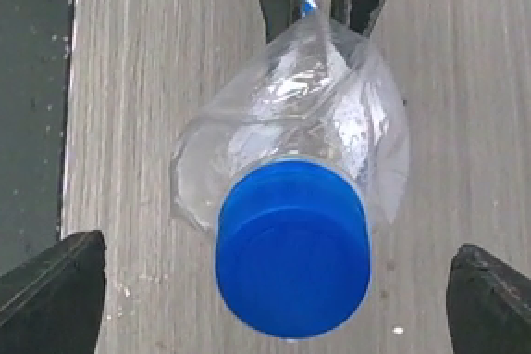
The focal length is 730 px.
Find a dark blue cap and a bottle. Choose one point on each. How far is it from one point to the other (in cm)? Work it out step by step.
Dark blue cap: at (293, 230), depth ≈ 13.2 cm
Bottle: at (293, 165), depth ≈ 14.1 cm
Offset in the image plane ≈ 1.2 cm
Depth offset = 14.1 - 13.2 = 0.9 cm
Total distance = √(offset in the image plane² + depth offset²) = √(1.2² + 0.9²) = 1.5 cm
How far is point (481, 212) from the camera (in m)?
0.430
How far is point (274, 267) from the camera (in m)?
0.134
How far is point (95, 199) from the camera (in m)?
0.402
